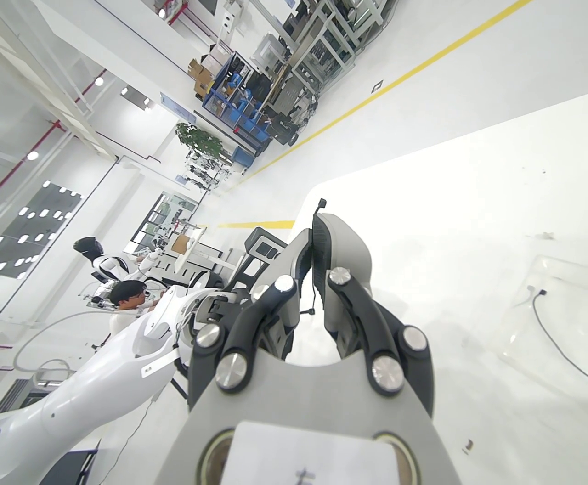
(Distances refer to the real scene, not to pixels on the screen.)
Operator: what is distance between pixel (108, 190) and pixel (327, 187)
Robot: 6.75 m
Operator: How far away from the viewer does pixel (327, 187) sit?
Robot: 0.58 m
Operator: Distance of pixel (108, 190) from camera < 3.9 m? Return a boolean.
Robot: false
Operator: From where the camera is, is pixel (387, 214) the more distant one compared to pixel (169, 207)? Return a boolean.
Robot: false
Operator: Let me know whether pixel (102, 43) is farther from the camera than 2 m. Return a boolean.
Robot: true
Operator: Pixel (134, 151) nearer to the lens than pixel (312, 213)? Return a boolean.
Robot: false
